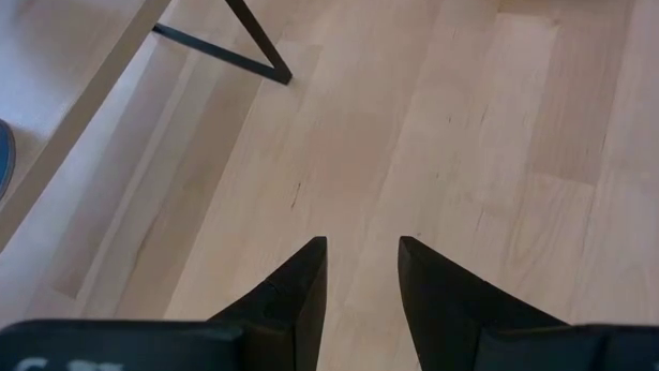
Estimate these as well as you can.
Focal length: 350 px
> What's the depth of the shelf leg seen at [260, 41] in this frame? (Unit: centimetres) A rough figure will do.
26 cm
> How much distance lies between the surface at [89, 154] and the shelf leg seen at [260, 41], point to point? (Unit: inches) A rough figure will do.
9 in
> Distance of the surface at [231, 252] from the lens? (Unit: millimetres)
289 mm
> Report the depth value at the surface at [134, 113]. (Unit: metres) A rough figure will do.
0.36 m
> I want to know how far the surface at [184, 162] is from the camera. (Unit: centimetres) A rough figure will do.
32 cm
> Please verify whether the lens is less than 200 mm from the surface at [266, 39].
No
